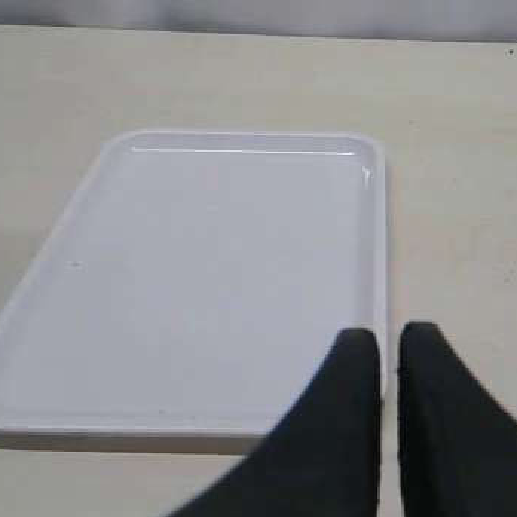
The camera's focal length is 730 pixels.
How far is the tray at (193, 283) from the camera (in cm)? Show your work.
Physical size ~ 19.9 cm
Edges: (23, 281), (385, 286)
Size in the image = sqrt((385 - 23)**2 + (286 - 281)**2) = 362 px
Depth = focal length * physical size / size in the image = 730 * 19.9 / 362 = 40.1 cm
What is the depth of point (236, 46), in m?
0.708
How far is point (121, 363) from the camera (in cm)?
36.8
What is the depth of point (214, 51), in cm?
69.9
